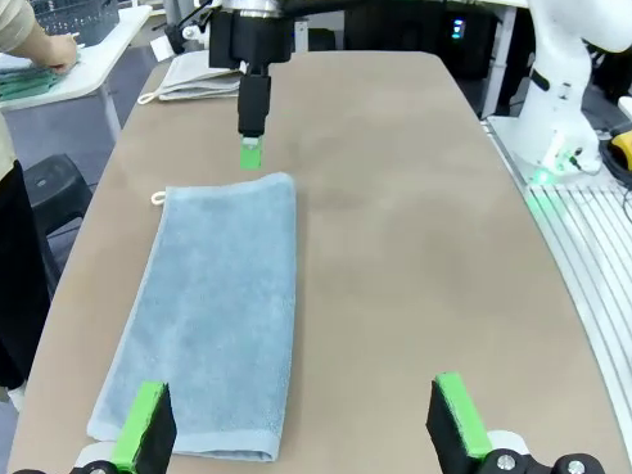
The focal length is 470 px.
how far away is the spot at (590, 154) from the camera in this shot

From the viewpoint of this photo, the spot at (590, 154) is 33.2 in away.

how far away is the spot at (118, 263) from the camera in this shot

From the viewpoint of this photo, the spot at (118, 263) is 20.5 in away.

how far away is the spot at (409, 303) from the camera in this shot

From the viewpoint of this photo, the spot at (409, 303) is 19.0 in away.

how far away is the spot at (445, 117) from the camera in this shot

From the viewpoint of this photo, the spot at (445, 117) is 29.3 in away.

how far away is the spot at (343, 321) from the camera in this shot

From the viewpoint of this photo, the spot at (343, 321) is 18.4 in away.

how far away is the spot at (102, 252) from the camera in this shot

From the viewpoint of this photo, the spot at (102, 252) is 21.1 in away.

